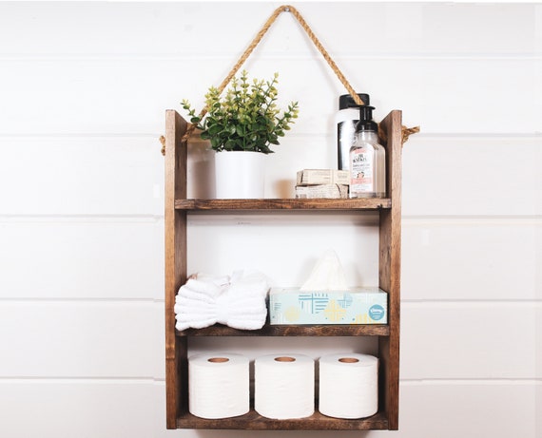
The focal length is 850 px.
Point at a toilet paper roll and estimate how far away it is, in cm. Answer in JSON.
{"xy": [219, 385], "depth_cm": 154.4}
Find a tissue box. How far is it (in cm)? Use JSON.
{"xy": [328, 306], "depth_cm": 153.5}
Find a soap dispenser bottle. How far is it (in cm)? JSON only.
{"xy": [367, 159], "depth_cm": 153.0}
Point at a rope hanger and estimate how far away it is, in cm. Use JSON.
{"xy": [318, 47], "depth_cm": 166.0}
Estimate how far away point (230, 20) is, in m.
1.702
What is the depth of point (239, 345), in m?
1.685
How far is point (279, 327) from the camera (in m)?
1.531
